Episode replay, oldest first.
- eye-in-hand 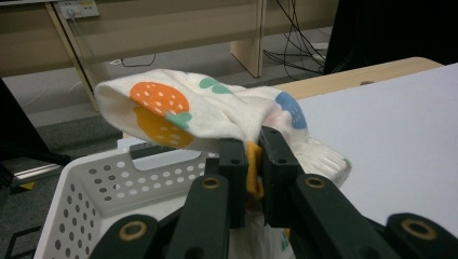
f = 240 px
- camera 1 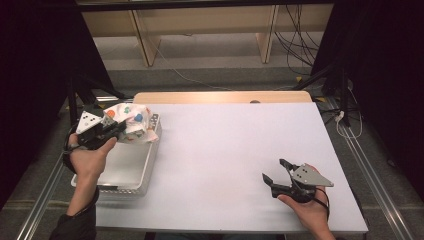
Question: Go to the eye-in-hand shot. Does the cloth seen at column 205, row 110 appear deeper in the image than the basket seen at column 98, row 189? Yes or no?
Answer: no

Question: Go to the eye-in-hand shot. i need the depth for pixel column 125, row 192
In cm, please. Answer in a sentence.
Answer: It's 28.5 cm away.

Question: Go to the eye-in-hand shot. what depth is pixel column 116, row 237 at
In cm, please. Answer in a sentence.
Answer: That's 5.5 cm.

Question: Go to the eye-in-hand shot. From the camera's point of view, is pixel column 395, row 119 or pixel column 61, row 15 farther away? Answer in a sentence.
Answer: The more distant is pixel column 61, row 15.

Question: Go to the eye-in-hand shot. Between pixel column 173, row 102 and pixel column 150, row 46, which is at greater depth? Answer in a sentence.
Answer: Pixel column 150, row 46 is deeper.

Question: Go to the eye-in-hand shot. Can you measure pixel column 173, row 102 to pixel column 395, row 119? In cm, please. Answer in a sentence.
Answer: My estimate is 46.6 cm.

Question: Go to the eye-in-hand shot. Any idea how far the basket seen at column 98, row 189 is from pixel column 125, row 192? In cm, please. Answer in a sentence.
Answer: It's about 3.1 cm.

